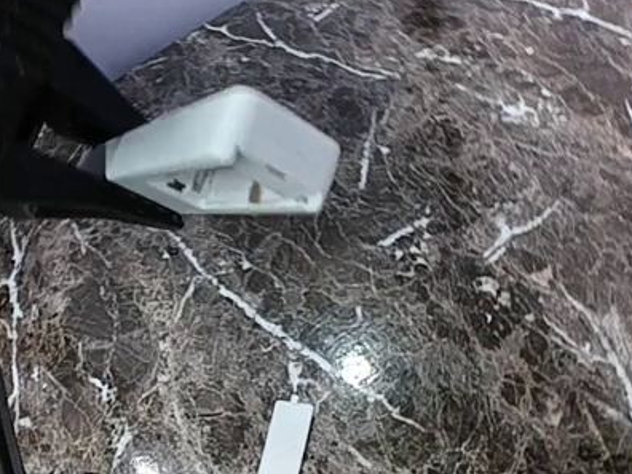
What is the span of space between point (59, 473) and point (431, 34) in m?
0.49

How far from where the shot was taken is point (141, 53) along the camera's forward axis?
0.66 metres

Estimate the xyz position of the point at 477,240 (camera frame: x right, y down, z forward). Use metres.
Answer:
(0.107, 0.002, 0.352)

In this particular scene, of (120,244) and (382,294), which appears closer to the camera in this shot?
(382,294)

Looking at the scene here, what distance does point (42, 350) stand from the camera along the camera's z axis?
38.9 centimetres

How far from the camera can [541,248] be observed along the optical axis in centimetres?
33.4

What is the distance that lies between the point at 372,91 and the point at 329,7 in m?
0.17

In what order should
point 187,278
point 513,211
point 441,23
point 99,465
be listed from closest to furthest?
point 99,465
point 513,211
point 187,278
point 441,23

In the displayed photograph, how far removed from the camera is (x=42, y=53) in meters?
0.17

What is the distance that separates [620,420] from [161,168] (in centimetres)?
26.4

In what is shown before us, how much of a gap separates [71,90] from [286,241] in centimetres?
23.3

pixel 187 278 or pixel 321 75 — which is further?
pixel 321 75

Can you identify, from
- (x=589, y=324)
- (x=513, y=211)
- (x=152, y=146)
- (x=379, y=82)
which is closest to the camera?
(x=152, y=146)

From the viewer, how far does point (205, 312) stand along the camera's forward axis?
14.71 inches

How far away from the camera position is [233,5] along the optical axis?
69.3 cm

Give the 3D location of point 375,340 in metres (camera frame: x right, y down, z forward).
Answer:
(0.037, 0.063, 0.329)

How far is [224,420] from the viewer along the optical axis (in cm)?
32.0

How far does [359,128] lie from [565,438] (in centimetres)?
28.5

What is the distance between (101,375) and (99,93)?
0.804 ft

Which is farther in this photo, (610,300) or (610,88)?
(610,88)

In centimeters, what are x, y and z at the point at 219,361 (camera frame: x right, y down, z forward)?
(-6.2, 8.1, 34.7)

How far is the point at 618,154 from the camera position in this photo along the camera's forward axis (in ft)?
1.18

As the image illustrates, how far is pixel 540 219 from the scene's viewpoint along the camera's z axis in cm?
34.7
